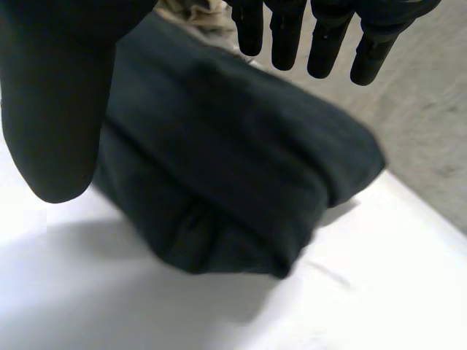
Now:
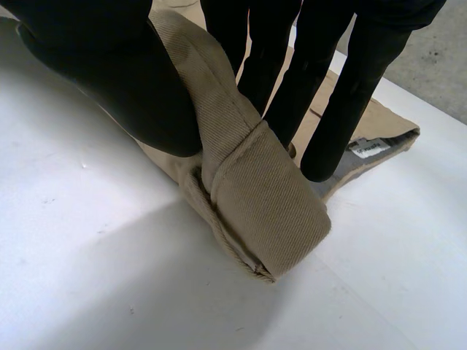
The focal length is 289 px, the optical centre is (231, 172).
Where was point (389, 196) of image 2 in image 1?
[423, 308]
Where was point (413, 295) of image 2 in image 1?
out of view
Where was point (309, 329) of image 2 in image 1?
out of view
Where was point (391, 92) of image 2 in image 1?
[406, 194]
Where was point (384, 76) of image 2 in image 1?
[398, 178]
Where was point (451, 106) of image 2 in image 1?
[460, 221]
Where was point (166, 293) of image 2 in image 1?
out of view
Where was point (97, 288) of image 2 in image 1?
out of view
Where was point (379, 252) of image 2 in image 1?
out of view
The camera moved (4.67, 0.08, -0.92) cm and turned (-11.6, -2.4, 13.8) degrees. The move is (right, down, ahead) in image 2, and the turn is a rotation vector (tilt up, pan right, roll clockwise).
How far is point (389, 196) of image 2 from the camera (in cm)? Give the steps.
Match in image 1: (423, 308)
Lens distortion: small
Without the rotation = (423, 308) rotated by (11.6, 2.4, -13.8) degrees = (449, 197)
Shift in x = 449 − 389 = 60 px
Pixels from centre = 449 − 231 = 218 px
Depth = (focal length × move right − pixels from centre × move ahead) ÷ shift = (289 × 4.67 − 218 × (-0.92)) ÷ 60 = (1349.63 − (-200.56)) ÷ 60 = 1550.19 ÷ 60 = 25.8 cm
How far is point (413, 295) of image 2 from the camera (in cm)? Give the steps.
Match in image 1: out of view, so can't triangulate
Estimated depth ≈ 17.7 cm
